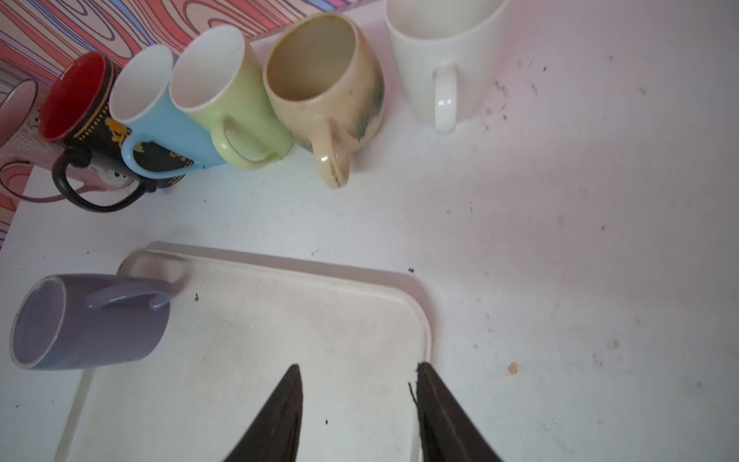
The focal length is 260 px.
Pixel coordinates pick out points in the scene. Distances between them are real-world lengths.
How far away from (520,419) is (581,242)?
125 mm

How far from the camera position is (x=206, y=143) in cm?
29.0

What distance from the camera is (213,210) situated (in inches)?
12.50

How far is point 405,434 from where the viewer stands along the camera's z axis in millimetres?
191

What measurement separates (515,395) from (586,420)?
1.54 inches

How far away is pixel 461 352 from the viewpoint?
0.195m

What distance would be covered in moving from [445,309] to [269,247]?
18.3 centimetres

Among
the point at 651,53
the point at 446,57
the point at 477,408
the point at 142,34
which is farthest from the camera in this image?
the point at 142,34

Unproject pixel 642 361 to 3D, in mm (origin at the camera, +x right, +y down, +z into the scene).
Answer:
(182, 77, 163)

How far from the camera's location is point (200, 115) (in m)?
0.215

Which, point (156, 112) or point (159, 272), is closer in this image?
point (156, 112)

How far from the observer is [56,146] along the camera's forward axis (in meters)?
0.267

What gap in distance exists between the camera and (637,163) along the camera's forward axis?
0.191 metres

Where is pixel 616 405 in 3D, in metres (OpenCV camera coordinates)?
(0.165, 0.103, 0.162)

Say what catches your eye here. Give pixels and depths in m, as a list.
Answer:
- white mug [443,59]: 0.162 m

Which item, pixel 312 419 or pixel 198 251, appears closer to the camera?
pixel 312 419

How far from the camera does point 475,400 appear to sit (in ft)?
0.608

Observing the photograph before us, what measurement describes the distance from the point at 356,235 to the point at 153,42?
0.495 metres
